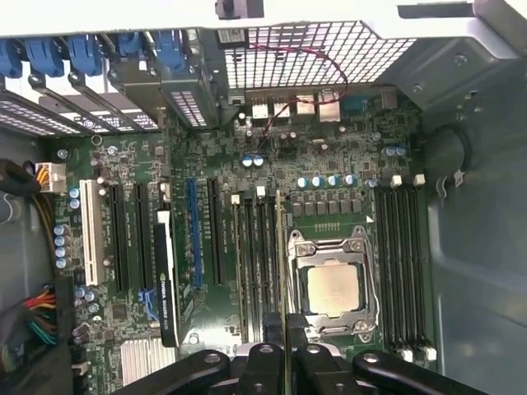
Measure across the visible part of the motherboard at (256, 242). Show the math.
Physical size ≈ 31.3 cm
Endpoints: (57, 260), (424, 227)
Size in the image = √((424 − 57)² + (260 − 227)²) = 368 px
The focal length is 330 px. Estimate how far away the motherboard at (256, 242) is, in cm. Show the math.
Distance from the camera = focal length × physical size ÷ size in the image = 330 × 31.3 ÷ 368 = 28.1 cm
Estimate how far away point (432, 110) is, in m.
0.24
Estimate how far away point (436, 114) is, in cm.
26.1
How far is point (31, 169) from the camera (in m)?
0.25
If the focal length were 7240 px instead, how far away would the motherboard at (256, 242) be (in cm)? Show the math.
Distance from the camera = focal length × physical size ÷ size in the image = 7240 × 31.3 ÷ 368 = 615.8 cm
